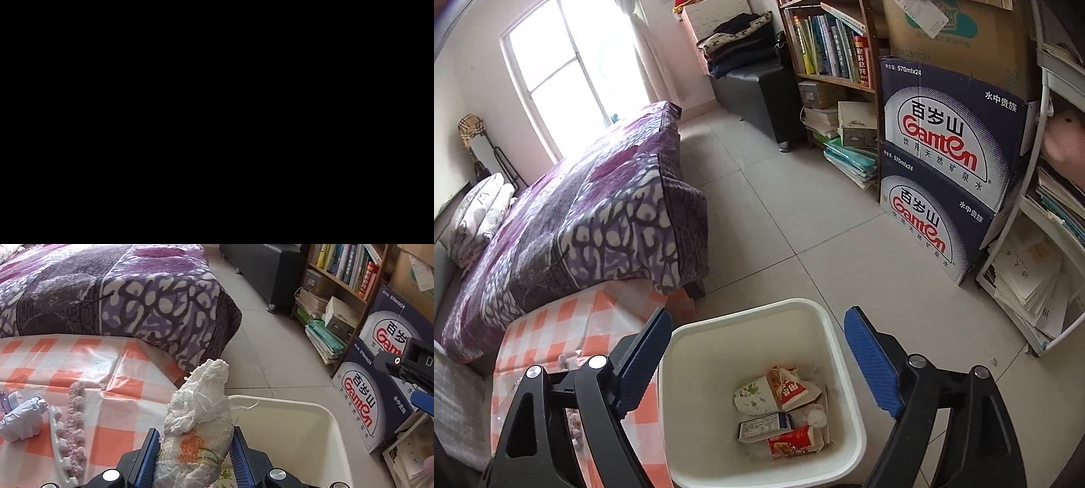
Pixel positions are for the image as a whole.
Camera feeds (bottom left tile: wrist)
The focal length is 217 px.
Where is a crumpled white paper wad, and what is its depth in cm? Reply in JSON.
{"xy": [199, 416], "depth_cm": 10.6}
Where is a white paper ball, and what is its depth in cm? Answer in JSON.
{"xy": [22, 424], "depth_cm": 22.6}
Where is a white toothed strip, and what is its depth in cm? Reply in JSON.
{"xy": [58, 447], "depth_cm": 23.3}
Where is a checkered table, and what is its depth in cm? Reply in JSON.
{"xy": [24, 359], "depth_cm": 35.5}
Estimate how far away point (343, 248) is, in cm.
66.5
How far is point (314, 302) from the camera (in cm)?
90.2
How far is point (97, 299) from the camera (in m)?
0.442
